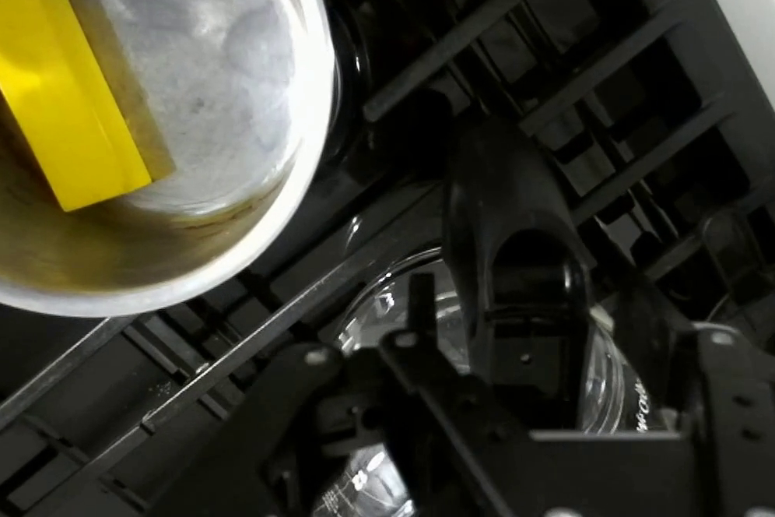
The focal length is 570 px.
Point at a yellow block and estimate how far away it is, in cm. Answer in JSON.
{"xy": [55, 96], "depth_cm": 21.5}
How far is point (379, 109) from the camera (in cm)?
25.4
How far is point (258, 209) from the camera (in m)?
0.23
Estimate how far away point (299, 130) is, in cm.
24.9
